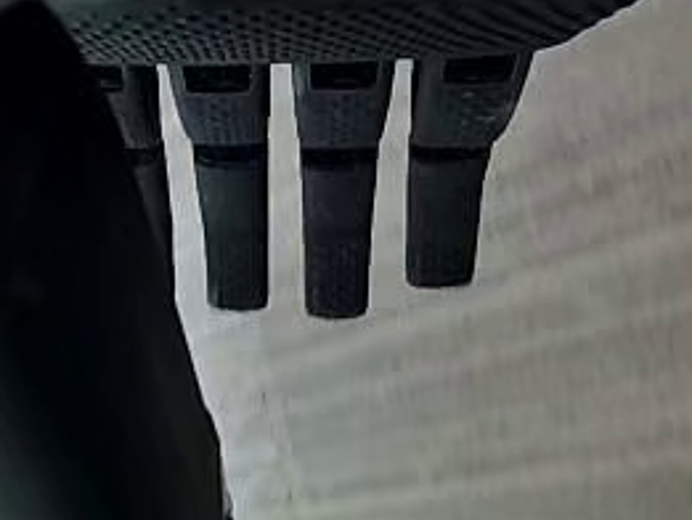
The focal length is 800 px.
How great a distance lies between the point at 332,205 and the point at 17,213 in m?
0.115

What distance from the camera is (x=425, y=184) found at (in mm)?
149

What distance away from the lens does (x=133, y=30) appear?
75 mm

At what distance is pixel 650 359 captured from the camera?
2.098ft

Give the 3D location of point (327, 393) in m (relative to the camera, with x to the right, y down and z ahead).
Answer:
(-0.021, 0.145, 0.855)

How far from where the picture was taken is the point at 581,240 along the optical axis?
674mm

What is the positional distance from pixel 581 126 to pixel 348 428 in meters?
0.378

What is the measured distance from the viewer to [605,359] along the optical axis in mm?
662

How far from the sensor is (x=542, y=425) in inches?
27.50

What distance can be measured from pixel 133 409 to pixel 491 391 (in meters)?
0.697

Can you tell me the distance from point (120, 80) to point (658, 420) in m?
0.611

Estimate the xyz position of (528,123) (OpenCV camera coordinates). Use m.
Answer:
(0.152, -0.114, 0.701)

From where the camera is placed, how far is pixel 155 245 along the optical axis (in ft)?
0.204

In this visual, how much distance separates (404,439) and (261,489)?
0.227 meters

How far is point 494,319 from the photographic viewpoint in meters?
0.725

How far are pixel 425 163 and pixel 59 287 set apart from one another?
0.105 meters

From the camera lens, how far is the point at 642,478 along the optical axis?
25.45 inches

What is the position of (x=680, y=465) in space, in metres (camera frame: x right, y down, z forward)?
(0.251, 0.157, 0.629)
